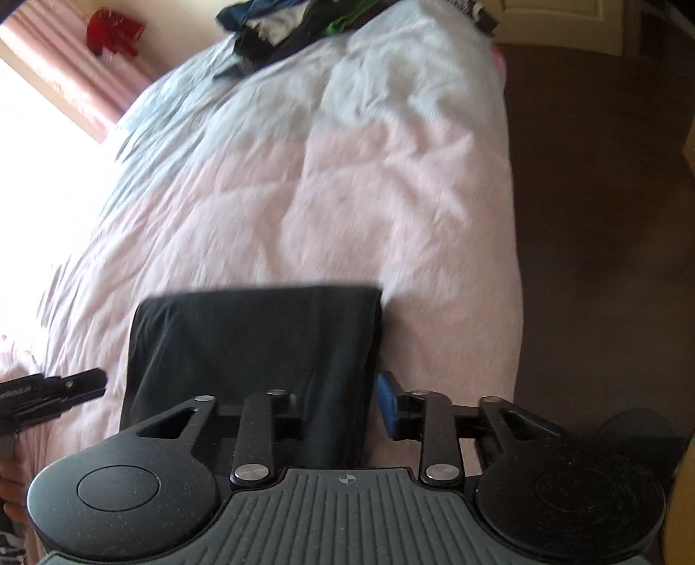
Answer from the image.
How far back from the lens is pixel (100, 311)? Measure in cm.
44.9 cm.

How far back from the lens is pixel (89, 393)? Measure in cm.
21.2 cm.

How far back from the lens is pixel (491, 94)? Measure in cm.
31.4 cm.

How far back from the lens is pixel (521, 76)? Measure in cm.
100.8 cm.

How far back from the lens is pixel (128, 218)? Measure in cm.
53.8 cm.

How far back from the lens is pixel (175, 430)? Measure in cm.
7.5 cm.

